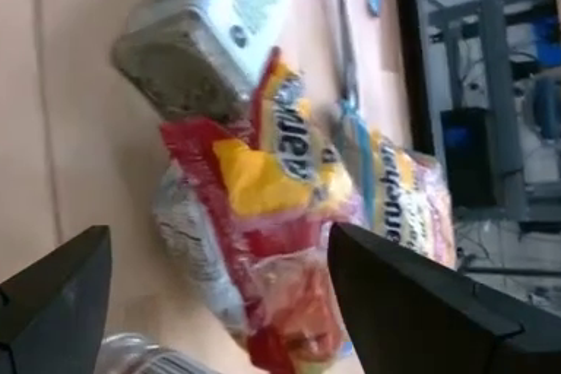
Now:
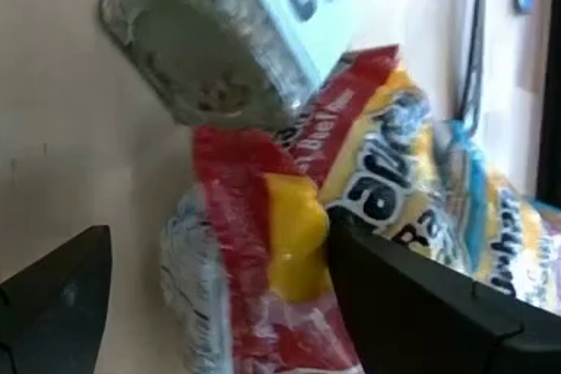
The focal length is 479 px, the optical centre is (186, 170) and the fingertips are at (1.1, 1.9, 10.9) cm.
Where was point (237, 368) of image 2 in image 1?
[229, 268]
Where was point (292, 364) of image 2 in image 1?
[262, 255]
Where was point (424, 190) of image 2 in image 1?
[320, 137]
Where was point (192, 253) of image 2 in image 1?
[179, 202]
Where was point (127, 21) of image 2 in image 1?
[134, 62]
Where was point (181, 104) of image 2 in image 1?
[169, 108]
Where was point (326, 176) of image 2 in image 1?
[258, 137]
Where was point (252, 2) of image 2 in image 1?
[213, 42]
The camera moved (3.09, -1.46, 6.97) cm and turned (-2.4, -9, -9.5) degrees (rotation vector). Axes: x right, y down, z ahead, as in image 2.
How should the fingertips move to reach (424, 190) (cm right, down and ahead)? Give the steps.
Same point in image 1: (320, 137)
Lens distortion: small
With the camera's turn undone = (320, 137) rotated by (2.4, 9, 9.5) degrees = (411, 145)
Disparity in y = 145 - 190 = -45 px
Pixels from centre = 145 - 170 = -25 px
Depth = (focal length * move down - pixels from centre * move ahead) / disparity = (479 * (-1.46) - (-25) * 6.97) / (-45) = (-699.34 - (-174.25)) / (-45) = -525.09 / (-45) = 11.7 cm
Right of the camera = (x - centre x) * depth / focal length = (424 - 186) * 11.7 / 479 = 5.8 cm
Down from the camera = (y - centre y) * depth / focal length = (190 - 170) * 11.7 / 479 = 0.5 cm
From the fingertips = (right, down, depth) - fingertips = (5.8, 0.5, 11.7) - (1.1, 1.9, 10.9) = (4.7, -1.4, 0.8) cm
Between the fingers? maybe
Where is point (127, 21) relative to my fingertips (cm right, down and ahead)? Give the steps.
Same point in image 1: (134, 62)
Lens distortion: small
With the camera's turn undone = (134, 62) rotated by (2.4, 9, 9.5) degrees = (229, 40)
Disparity in x = 229 - 127 = 102 px
Pixels from centre = 229 - 186 = 43 px
Depth = (focal length * move right - pixels from centre * move ahead) / disparity = (479 * 3.09 - 43 * 6.97) / 102 = (1480.11 - 299.71) / 102 = 1180.4 / 102 = 11.6 cm
Right of the camera = (x - centre x) * depth / focal length = (127 - 186) * 11.6 / 479 = -1.4 cm
Down from the camera = (y - centre y) * depth / focal length = (21 - 170) * 11.6 / 479 = -3.6 cm
From the fingertips = (right, down, depth) - fingertips = (-1.4, -3.6, 11.6) - (1.1, 1.9, 10.9) = (-2.5, -5.5, 0.7) cm
Between the fingers? no
